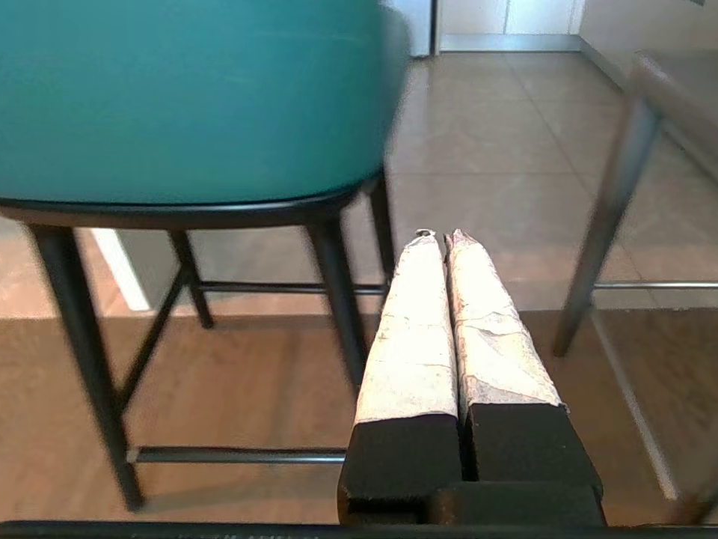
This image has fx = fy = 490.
Query: Tell me which of the point at (137,486) and the point at (531,307) is more distant from the lens. Answer in a sentence.
Result: Looking at the point at (137,486) and the point at (531,307), the one further back is the point at (531,307).
Query: Tell me which of the point at (92,215) and the point at (603,234) is more distant from the lens. Answer in a sentence.
Result: Comparing the point at (92,215) with the point at (603,234), the object at greater depth is the point at (603,234).
Query: Give me the depth of the point at (323,427). No need to be exact. Answer in a sentence.
Result: From the viewpoint of this photo, the point at (323,427) is 84 cm away.
Query: Who is nearer to the camera, the point at (268,300) or the point at (367,156)? Answer in a sentence.
Result: Looking at the point at (268,300) and the point at (367,156), the camera sits closer to the point at (367,156).
Query: how far is it the point at (603,234) to the point at (92,215)
No need to be exact. Answer in a sentence.
Result: As the crow flies, the point at (603,234) to the point at (92,215) is 67 cm.
Query: dist the point at (268,300) to the point at (137,486)? No need to be exact. Answer in a sentence.
Result: The point at (268,300) and the point at (137,486) sit about 45 cm from each other.
